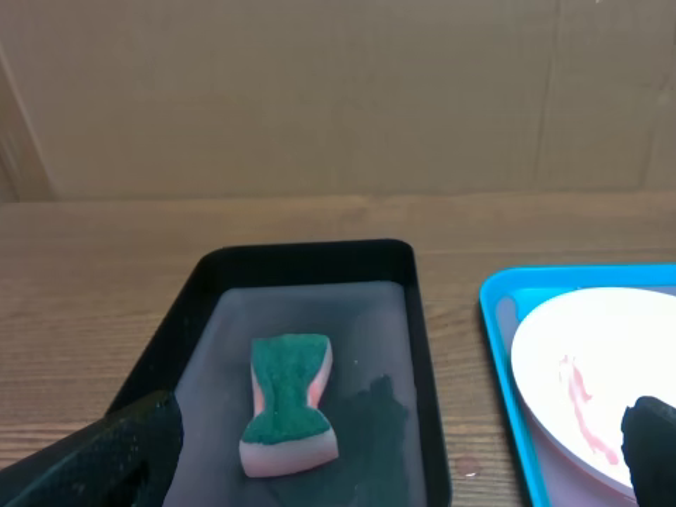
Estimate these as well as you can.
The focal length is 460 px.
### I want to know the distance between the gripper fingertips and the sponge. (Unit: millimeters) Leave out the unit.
188

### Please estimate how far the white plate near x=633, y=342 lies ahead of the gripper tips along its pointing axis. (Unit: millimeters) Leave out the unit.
213

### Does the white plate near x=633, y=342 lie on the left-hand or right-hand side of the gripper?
right

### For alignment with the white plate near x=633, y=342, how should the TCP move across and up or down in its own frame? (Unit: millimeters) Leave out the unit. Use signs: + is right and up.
[174, -141]

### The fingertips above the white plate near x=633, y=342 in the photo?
no

